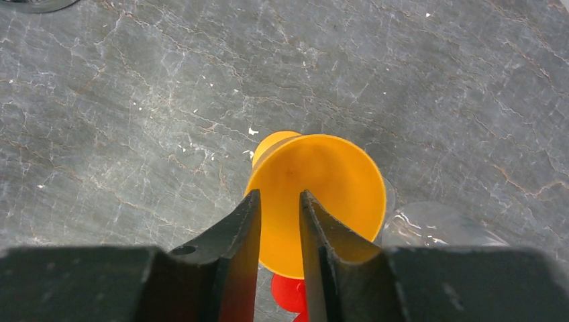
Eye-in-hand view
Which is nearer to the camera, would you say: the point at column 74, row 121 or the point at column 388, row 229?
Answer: the point at column 74, row 121
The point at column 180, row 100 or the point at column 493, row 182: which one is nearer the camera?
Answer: the point at column 180, row 100
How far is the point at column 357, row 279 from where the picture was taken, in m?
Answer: approx. 0.048 metres
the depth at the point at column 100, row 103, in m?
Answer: approx. 0.293 metres
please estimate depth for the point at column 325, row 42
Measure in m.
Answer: approx. 0.309 metres
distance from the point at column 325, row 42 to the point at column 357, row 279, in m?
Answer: approx. 0.302 metres
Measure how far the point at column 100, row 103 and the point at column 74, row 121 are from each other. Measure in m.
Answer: approx. 0.032 metres
